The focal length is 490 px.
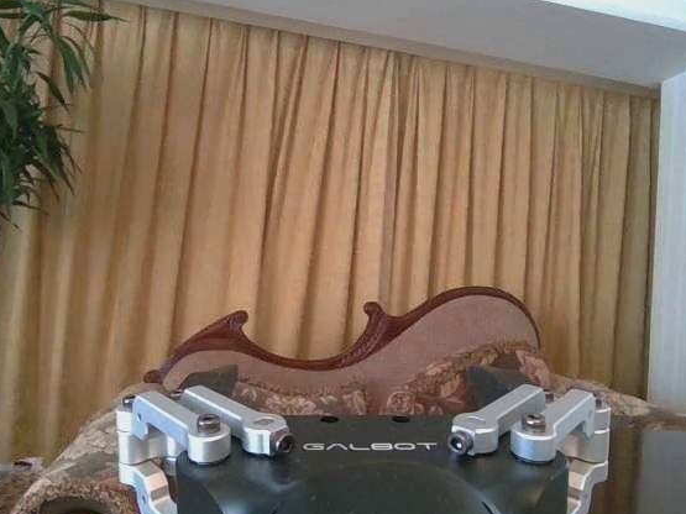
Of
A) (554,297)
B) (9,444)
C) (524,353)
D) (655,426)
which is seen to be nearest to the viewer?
(655,426)

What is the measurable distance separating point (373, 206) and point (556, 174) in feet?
3.903

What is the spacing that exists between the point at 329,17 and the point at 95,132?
1256 millimetres

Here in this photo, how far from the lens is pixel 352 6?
85.90 inches

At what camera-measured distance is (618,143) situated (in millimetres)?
3050

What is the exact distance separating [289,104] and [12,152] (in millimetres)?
1347

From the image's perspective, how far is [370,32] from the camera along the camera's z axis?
2.535 meters

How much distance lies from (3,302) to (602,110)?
3.473 meters

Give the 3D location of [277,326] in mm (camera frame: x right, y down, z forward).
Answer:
(-343, 363, 2527)

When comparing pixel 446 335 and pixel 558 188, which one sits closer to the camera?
pixel 446 335

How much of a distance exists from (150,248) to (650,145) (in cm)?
302.3

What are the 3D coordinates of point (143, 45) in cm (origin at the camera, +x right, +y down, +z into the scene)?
(-99.8, -106.2, 240.7)

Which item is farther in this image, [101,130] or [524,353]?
[101,130]

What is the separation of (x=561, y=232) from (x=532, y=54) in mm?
1043

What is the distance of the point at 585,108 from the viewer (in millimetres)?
3012

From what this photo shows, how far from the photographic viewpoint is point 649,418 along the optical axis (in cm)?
154.2

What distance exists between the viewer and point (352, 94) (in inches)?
104.83

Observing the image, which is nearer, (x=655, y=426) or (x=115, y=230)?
(x=655, y=426)

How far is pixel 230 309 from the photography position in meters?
2.451

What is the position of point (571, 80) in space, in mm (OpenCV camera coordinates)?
(1370, -1058, 2956)

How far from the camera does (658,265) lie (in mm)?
2524

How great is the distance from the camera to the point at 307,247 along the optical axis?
2.543 metres

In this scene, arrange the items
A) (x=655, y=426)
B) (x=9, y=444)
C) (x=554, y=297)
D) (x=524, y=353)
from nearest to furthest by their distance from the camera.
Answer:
(x=655, y=426)
(x=524, y=353)
(x=9, y=444)
(x=554, y=297)
